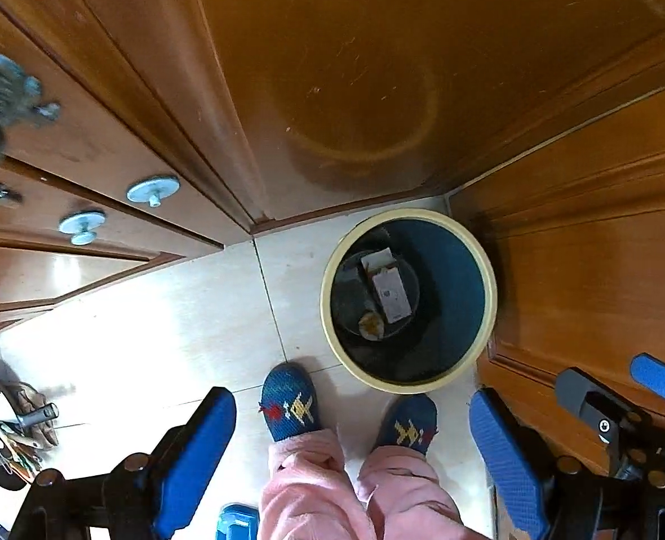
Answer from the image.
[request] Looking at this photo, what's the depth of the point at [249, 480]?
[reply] 65 cm
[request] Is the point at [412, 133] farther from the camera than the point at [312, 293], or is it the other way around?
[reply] the point at [312, 293]
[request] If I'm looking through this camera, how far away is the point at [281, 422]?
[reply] 59 cm
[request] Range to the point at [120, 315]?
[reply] 62 cm
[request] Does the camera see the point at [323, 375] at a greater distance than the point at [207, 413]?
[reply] yes
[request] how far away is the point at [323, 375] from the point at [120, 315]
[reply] 44 cm
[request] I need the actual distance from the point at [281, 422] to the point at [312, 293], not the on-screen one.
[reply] 25 cm
